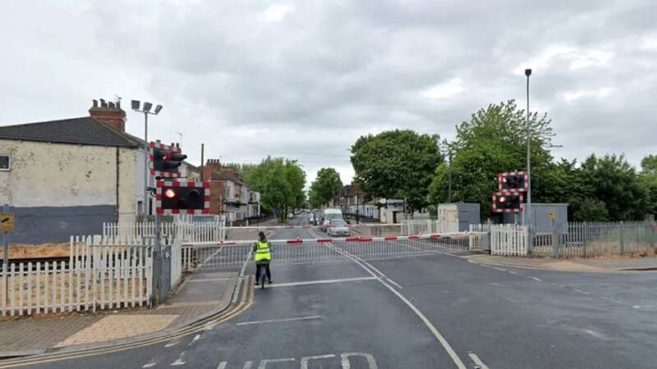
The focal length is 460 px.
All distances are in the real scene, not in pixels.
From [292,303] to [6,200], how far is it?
72.8 ft

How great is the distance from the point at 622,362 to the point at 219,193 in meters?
51.9

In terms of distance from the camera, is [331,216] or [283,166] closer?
[331,216]

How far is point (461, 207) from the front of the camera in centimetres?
2823

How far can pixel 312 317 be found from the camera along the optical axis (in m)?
9.34

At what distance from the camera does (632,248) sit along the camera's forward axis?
21328 mm

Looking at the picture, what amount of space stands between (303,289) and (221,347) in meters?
5.46

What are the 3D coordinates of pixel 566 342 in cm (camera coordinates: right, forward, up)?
(383, 735, -255)

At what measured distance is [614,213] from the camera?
34.6 metres

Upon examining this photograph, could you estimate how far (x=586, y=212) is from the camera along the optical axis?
3281cm

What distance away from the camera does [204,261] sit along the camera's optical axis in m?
19.1

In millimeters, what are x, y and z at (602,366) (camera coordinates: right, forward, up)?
(3721, 6195, -2472)

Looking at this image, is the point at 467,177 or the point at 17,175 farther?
the point at 467,177

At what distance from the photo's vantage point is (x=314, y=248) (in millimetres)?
24141

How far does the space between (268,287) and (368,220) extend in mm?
51261

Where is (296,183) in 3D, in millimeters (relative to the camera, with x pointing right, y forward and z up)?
(-5251, 73812, 199)

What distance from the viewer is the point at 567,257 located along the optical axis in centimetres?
1977

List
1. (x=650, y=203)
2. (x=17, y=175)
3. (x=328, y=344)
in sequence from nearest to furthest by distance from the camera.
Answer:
(x=328, y=344) < (x=17, y=175) < (x=650, y=203)

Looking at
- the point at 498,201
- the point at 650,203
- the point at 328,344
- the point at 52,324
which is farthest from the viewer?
the point at 650,203

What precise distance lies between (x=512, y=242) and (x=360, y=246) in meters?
7.91

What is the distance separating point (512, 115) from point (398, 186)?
14820 mm

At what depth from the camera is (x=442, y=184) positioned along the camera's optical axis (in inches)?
1444

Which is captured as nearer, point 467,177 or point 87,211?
point 87,211
